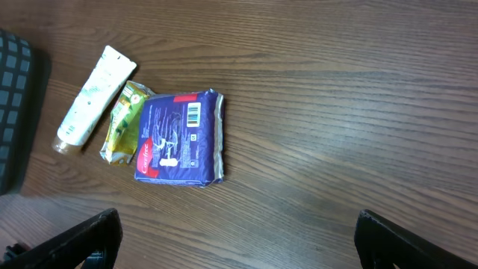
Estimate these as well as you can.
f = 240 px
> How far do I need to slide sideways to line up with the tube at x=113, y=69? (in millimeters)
Left: 220 millimeters.
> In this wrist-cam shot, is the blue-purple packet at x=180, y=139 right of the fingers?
No.
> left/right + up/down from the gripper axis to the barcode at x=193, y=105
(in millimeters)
Left: 60 millimeters, down: 30 millimeters.
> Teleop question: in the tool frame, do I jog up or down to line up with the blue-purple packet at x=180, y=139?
Down.
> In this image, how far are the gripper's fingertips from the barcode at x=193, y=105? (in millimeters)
248 millimeters.
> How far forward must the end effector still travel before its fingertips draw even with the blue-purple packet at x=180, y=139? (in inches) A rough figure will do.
9 inches.
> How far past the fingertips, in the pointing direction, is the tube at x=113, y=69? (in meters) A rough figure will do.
0.36 meters.
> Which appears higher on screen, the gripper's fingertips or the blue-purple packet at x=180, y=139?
The blue-purple packet at x=180, y=139.
